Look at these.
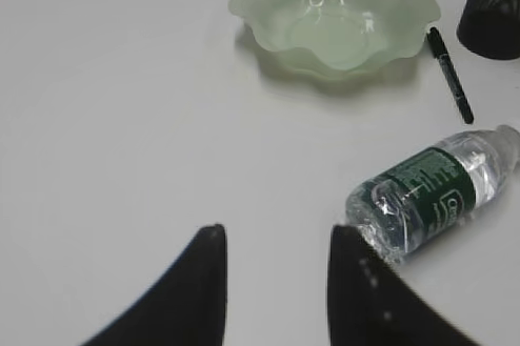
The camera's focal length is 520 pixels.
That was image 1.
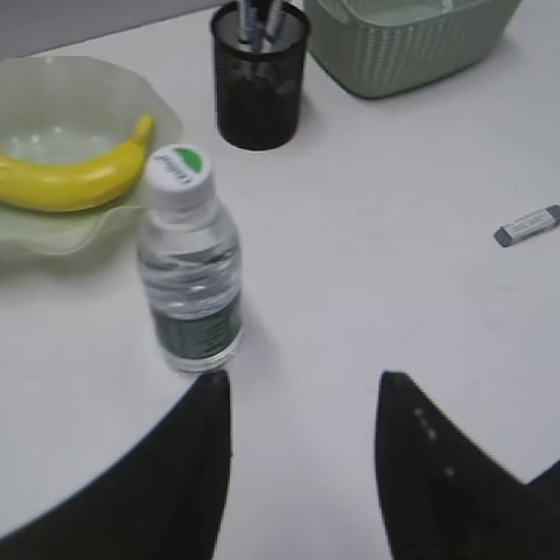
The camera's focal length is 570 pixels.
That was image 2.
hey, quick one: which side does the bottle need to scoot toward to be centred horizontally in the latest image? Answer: Right
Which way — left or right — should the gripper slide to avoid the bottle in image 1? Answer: Left
